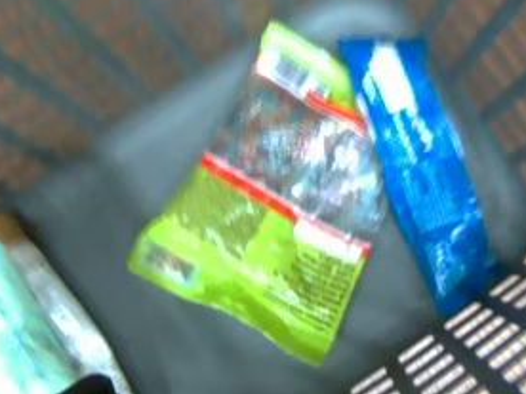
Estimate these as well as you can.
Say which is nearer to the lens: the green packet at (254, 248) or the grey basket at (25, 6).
the grey basket

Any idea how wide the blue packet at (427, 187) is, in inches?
Maybe 2.2 in.

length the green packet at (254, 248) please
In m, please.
Looks like 0.177 m.

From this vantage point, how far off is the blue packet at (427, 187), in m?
0.418 m from the camera.

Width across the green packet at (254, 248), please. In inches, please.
Around 4.9 in across.

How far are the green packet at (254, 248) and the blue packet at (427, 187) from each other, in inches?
4.8 in

